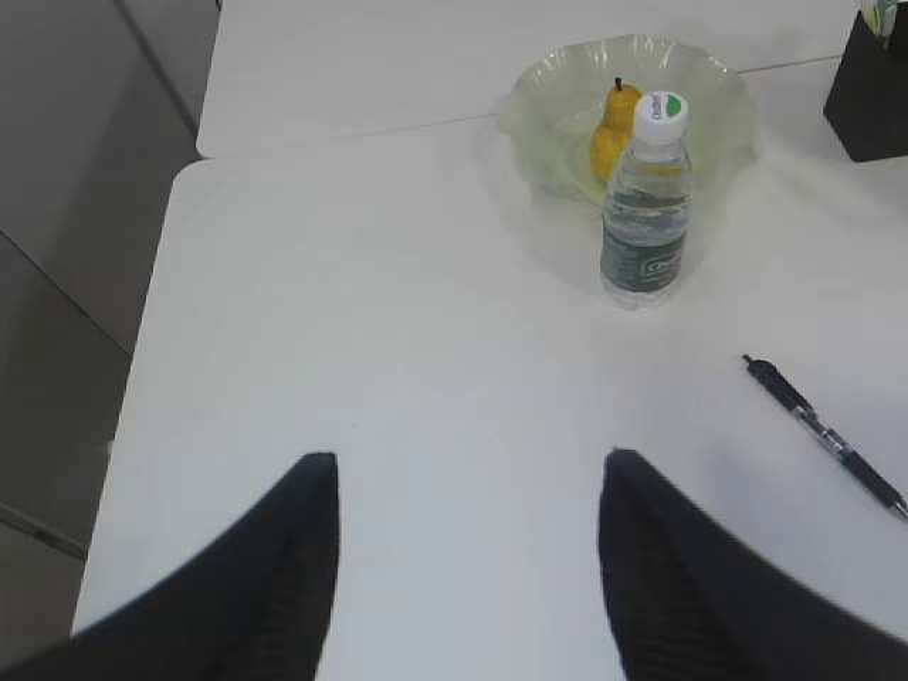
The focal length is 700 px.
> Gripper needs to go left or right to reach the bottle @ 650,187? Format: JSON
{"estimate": "right"}
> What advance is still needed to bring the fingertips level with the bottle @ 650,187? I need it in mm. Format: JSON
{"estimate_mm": 356}
